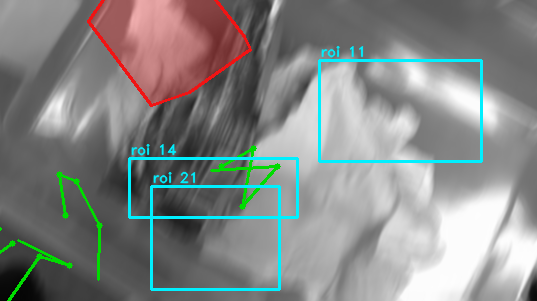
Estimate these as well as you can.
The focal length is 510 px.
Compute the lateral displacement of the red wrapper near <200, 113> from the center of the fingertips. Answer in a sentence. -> Taken left-right from the claw, the red wrapper near <200, 113> is located 4.4 centimeters to the left.
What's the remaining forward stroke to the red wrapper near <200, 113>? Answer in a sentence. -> The red wrapper near <200, 113> lies ahead of the gripper tips, along the gripper axis, by 16.9 centimeters.
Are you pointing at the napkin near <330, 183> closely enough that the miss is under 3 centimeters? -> No.
